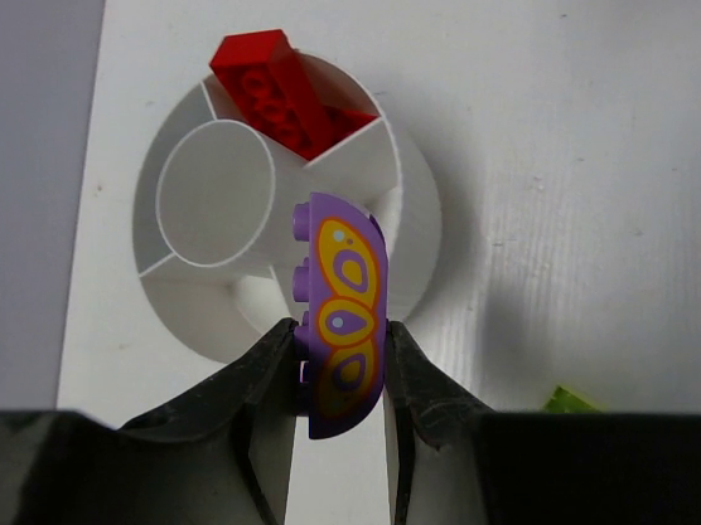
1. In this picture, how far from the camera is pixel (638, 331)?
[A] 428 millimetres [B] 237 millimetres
[B]
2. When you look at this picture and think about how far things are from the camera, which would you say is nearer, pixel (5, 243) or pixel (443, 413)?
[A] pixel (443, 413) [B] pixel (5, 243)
[A]
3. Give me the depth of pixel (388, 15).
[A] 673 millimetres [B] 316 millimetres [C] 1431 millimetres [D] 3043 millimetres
[B]
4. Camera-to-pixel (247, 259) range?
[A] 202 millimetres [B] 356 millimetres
[A]
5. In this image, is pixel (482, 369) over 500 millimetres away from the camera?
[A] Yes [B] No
[B]
